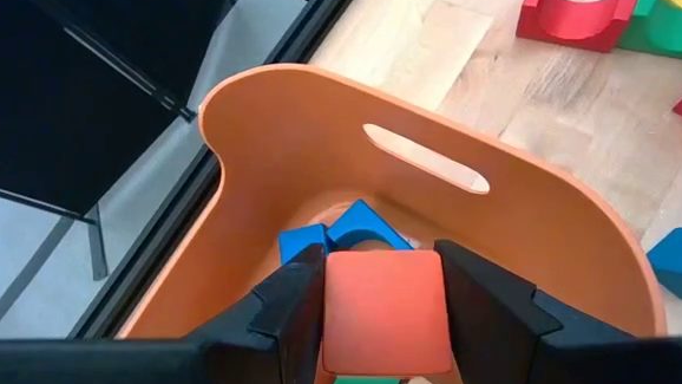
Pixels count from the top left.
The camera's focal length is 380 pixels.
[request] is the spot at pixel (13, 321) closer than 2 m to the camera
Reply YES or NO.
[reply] YES
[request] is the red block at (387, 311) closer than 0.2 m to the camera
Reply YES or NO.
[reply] YES
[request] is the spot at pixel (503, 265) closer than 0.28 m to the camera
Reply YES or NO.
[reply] YES
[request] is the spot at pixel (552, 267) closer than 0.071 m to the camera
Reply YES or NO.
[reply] NO
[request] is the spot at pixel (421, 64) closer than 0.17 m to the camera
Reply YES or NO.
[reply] NO
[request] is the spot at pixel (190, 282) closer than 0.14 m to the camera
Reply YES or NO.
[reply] NO
